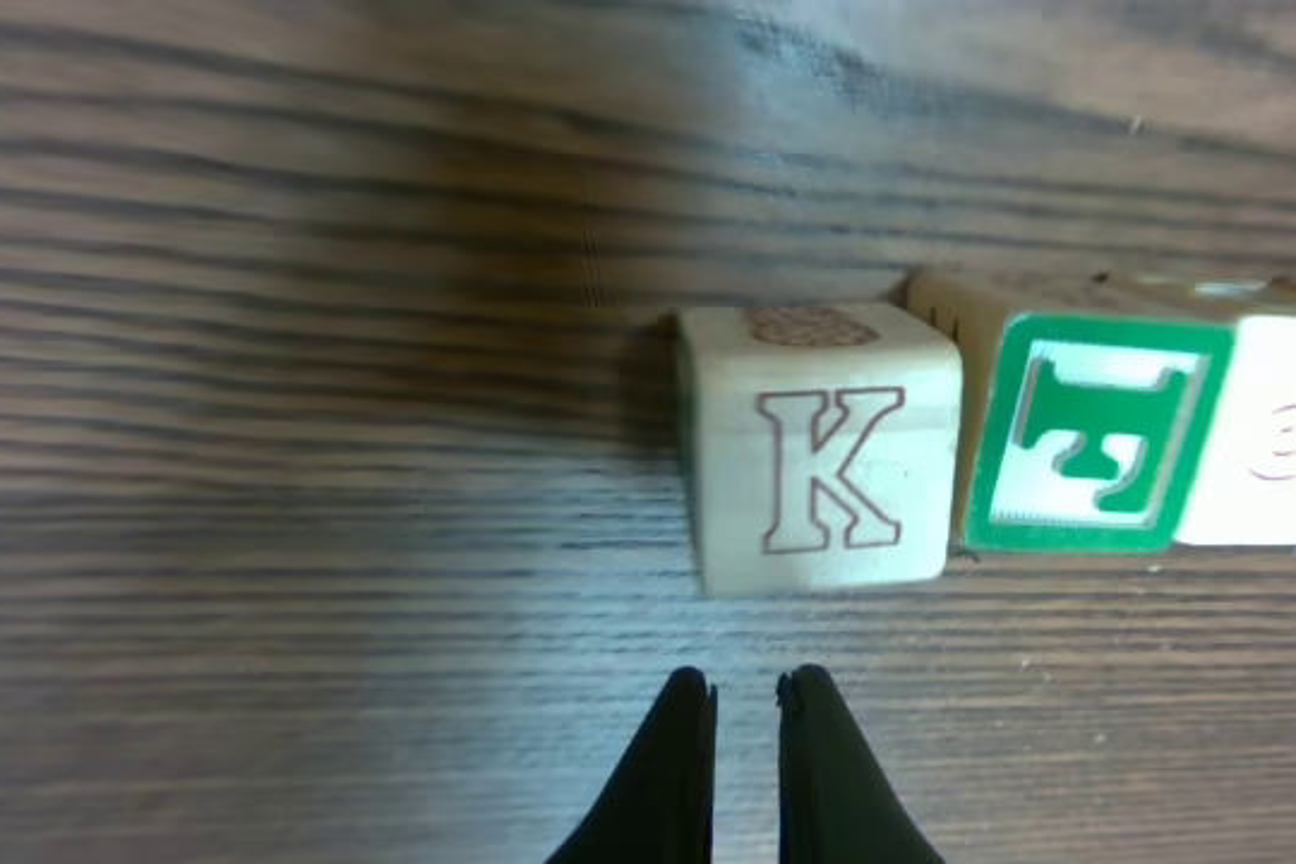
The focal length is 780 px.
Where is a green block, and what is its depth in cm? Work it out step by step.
Pixel: (1105, 394)
Edge pixels: (1072, 547), (1122, 319)
Size in the image = √((1122 - 1072)² + (547 - 319)²) = 233 px
Actual size ≈ 2.8 cm
Distance from the camera = focal length × actual size / size in the image = 780 × 2.8 / 233 = 9.4 cm
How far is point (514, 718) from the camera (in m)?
0.130
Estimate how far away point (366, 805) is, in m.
0.132
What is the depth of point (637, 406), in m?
0.114
